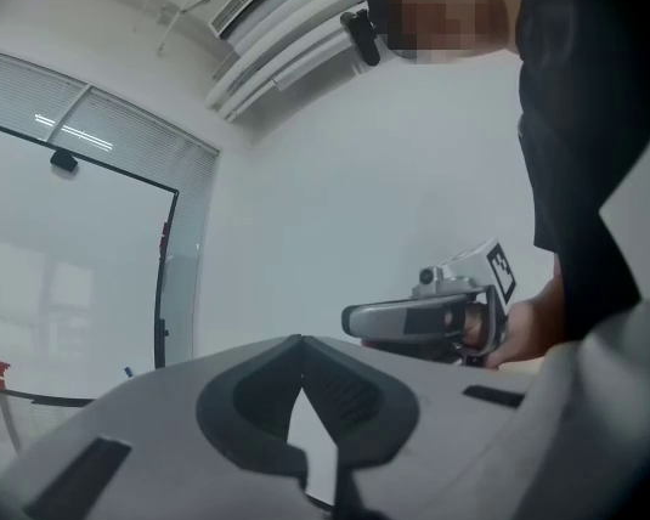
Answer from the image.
Q1. how far apart pixel (265,116) and pixel (354,280)
I need it in m.
A1. 1.82 meters

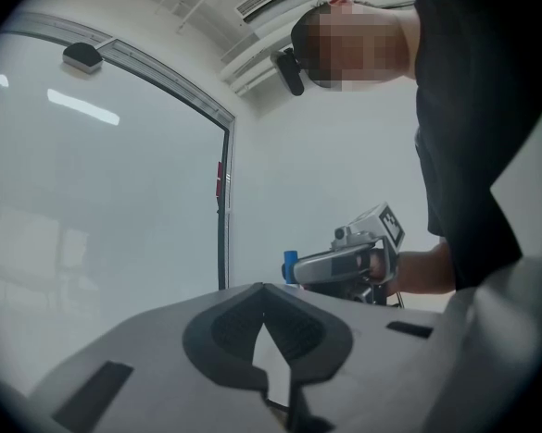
Q2. how far apart pixel (359,186) and pixel (199,189)
I need it in m.
A2. 0.80 meters

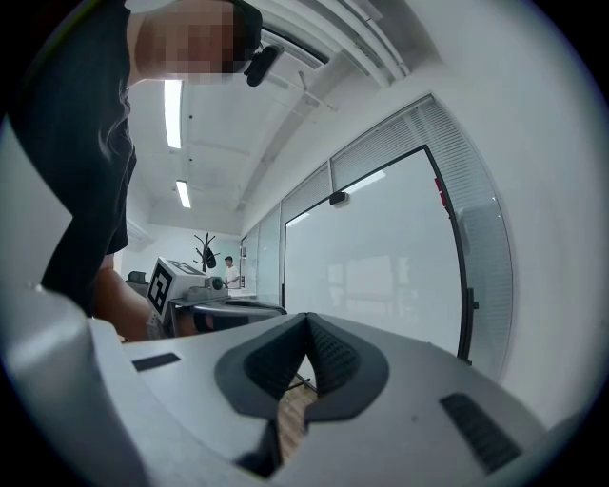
Q3. how far apart pixel (230,148) and pixel (390,231)
I need it in m.
A3. 3.12 meters

